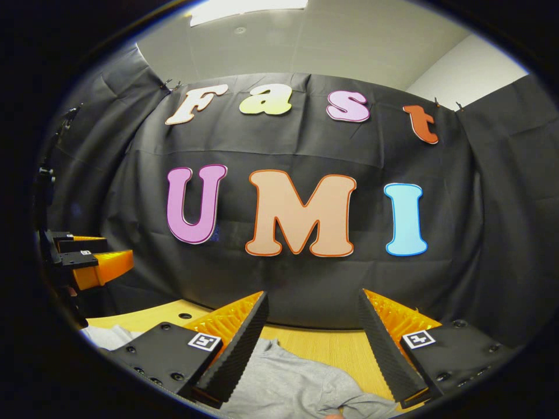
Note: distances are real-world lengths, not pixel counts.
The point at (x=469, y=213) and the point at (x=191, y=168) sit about 47.8 inches from each other.
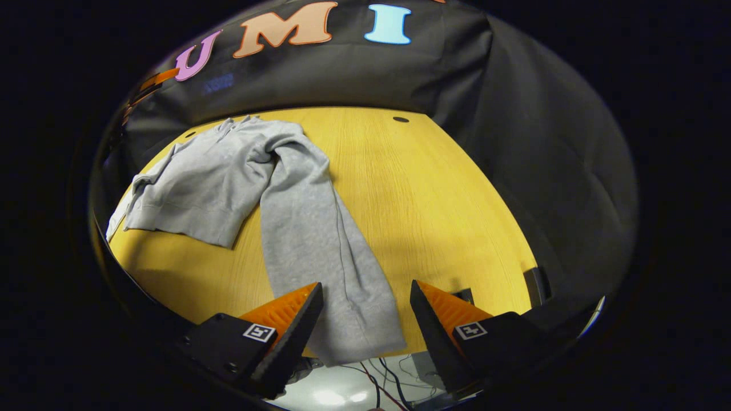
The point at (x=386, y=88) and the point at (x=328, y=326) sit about 30.5 inches from each other.
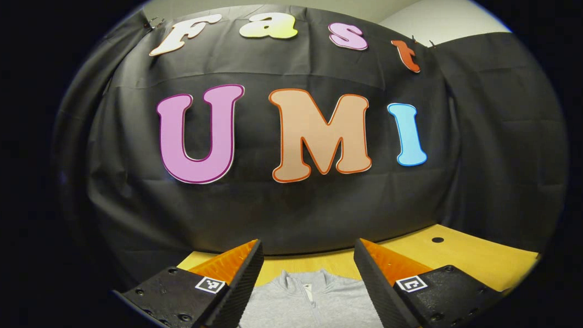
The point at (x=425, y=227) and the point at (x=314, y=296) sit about 25.8 inches from each other.
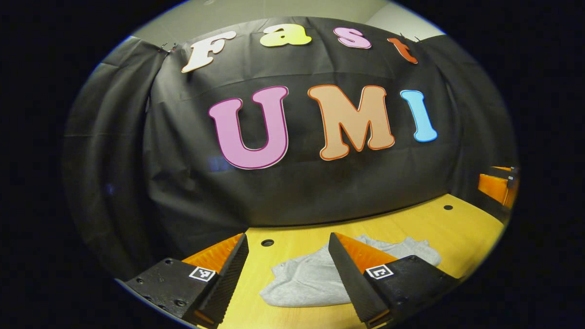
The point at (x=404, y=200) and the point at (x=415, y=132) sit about 13.5 inches from each other.
